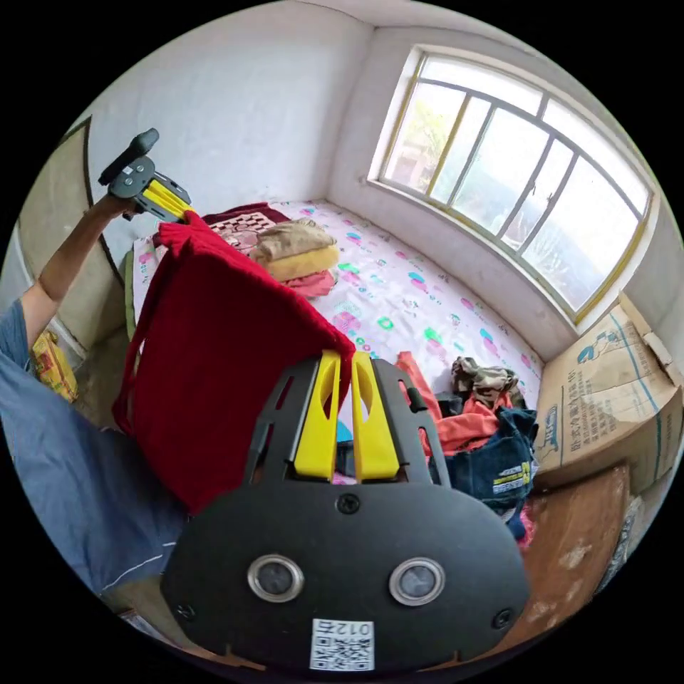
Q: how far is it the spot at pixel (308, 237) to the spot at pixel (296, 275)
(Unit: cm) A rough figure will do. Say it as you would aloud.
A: Twenty-two centimetres
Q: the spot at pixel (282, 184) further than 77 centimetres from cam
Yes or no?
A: Yes
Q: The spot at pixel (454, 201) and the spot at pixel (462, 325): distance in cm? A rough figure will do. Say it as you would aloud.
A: One hundred fifty-four centimetres
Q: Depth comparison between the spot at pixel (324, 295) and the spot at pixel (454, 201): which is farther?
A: The spot at pixel (454, 201)
